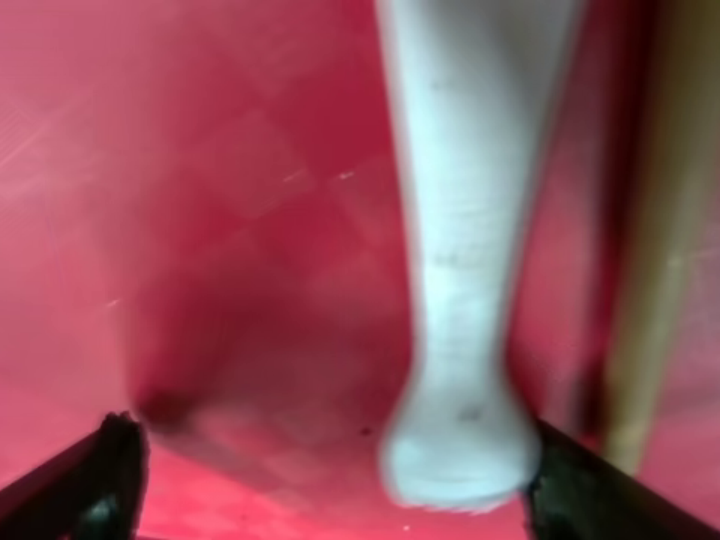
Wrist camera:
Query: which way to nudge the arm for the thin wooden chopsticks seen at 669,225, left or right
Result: Right
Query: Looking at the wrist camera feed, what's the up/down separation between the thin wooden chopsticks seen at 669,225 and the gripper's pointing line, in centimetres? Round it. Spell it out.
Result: Five centimetres up
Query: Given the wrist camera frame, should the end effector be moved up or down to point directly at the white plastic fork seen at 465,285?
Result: Up
